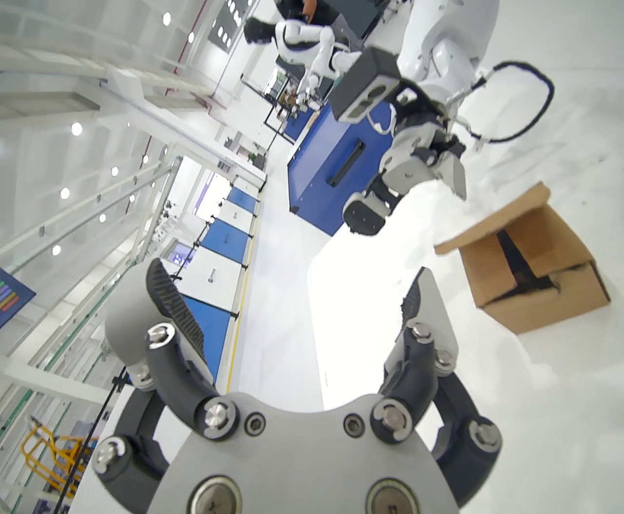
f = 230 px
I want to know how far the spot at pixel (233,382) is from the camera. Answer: Roughly 2.75m.
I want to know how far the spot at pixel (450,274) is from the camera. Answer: Roughly 0.32m.
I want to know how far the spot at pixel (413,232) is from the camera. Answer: Roughly 0.42m.
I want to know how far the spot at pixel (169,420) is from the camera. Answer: Roughly 2.26m.
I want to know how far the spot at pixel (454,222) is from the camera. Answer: Roughly 0.35m.
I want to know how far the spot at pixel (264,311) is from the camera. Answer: Roughly 2.93m.
